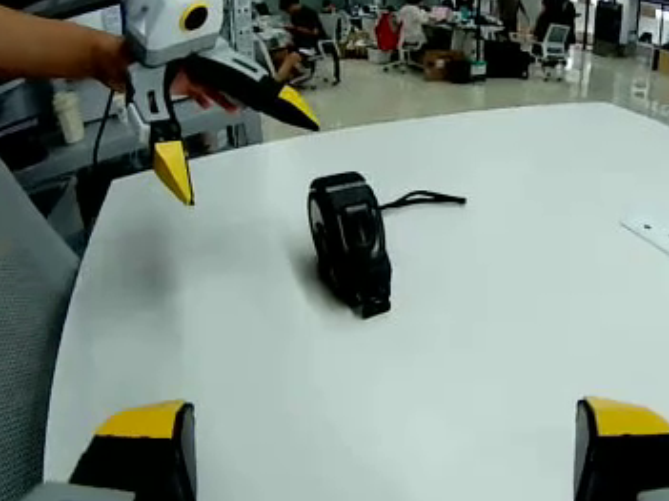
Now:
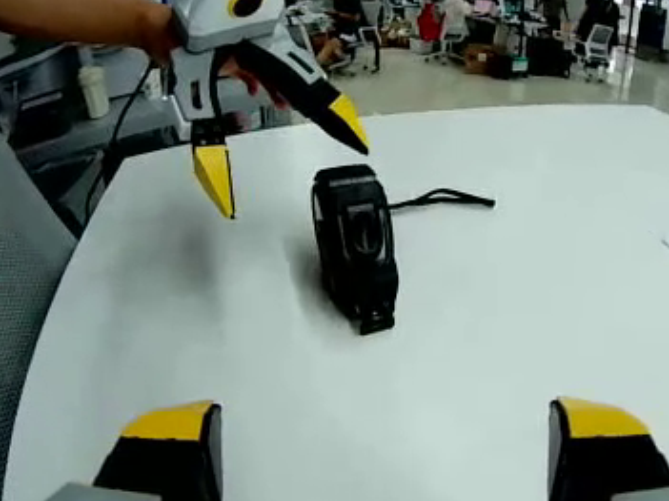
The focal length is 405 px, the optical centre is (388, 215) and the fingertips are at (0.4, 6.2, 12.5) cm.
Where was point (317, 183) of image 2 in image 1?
[314, 190]
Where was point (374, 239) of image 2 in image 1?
[369, 233]
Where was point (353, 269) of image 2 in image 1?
[351, 261]
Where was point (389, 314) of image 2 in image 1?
[386, 299]
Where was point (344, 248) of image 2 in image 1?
[343, 242]
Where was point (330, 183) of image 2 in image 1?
[327, 189]
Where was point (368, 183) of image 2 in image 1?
[360, 187]
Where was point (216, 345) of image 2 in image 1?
[224, 346]
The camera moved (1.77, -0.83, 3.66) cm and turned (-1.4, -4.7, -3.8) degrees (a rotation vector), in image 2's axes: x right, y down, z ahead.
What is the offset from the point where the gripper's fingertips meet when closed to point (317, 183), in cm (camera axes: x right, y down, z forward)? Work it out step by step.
In image 1: (314, 190)
Lens distortion: small
Without the rotation = (314, 190) rotated by (1.4, 4.7, 3.8) degrees = (350, 177)
Parallax in x = 350 - 317 = 33 px
Pixels from centre = 350 - 388 = -38 px
Depth = (focal length * move right - pixels from centre * move ahead) / parallax = (405 * 1.77 - (-38) * 3.66) / 33 = (716.85 - (-139.08)) / 33 = 855.93 / 33 = 25.9 cm
Right of the camera = (x - centre x) * depth / focal length = (317 - 388) * 25.9 / 405 = -4.5 cm
Down from the camera = (y - centre y) * depth / focal length = (183 - 215) * 25.9 / 405 = -2.0 cm
From the fingertips = (right, down, depth) - fingertips = (-4.5, -2.0, 25.9) - (0.4, 6.2, 12.5) = (-4.9, -8.2, 13.4) cm
Between the fingers? no
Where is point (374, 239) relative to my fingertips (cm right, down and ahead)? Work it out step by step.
In image 1: (369, 233)
Lens distortion: small
Without the rotation = (369, 233) rotated by (1.4, 4.7, 3.8) degrees = (401, 223)
Parallax in x = 401 - 374 = 27 px
Pixels from centre = 401 - 388 = 13 px
Depth = (focal length * move right - pixels from centre * move ahead) / parallax = (405 * 1.77 - 13 * 3.66) / 27 = (716.85 - 47.58) / 27 = 669.27 / 27 = 24.8 cm
Right of the camera = (x - centre x) * depth / focal length = (374 - 388) * 24.8 / 405 = -0.9 cm
Down from the camera = (y - centre y) * depth / focal length = (239 - 215) * 24.8 / 405 = 1.5 cm
From the fingertips = (right, down, depth) - fingertips = (-0.9, 1.5, 24.8) - (0.4, 6.2, 12.5) = (-1.3, -4.7, 12.3) cm
Between the fingers? no
